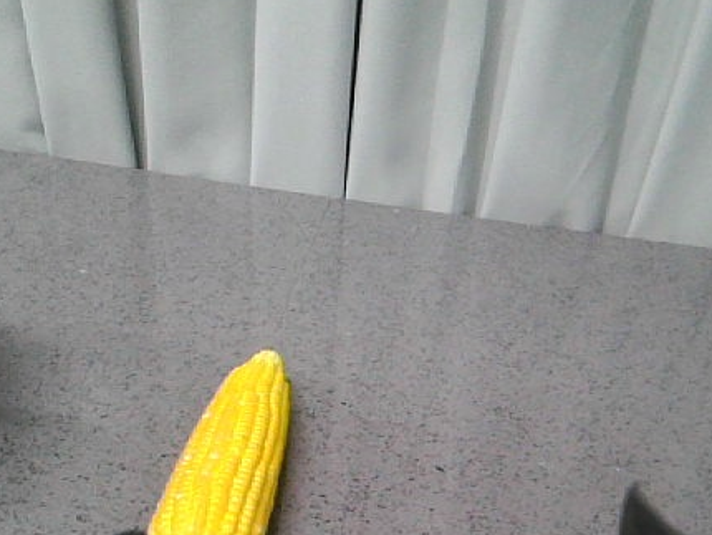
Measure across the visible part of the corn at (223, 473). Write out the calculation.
Physical size ≈ 5.1 cm
Edges: (181, 454), (276, 497)
Size in pixels = √((276 - 181)² + (497 - 454)²) = 104 px
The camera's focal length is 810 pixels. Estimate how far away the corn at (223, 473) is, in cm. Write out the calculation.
Depth = focal length × physical size / size in pixels = 810 × 5.1 / 104 = 39.7 cm
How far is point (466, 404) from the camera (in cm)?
52.8
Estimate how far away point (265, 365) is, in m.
0.482
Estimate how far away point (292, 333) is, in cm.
57.9
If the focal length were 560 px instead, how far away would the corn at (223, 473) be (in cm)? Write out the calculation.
Depth = focal length × physical size / size in pixels = 560 × 5.1 / 104 = 27.5 cm
